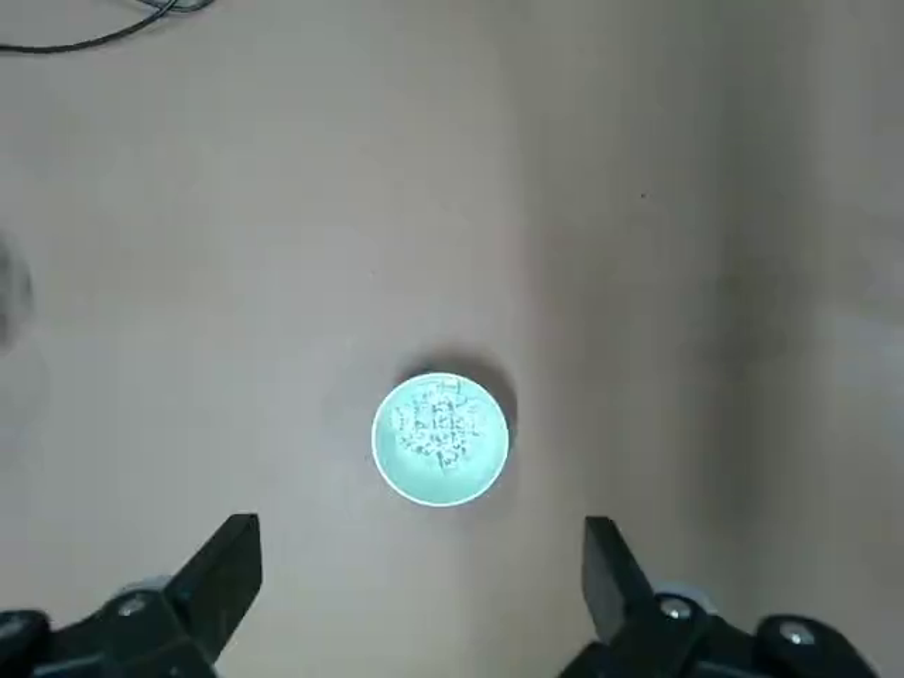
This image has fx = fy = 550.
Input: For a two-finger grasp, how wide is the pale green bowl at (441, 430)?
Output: 0.139 metres
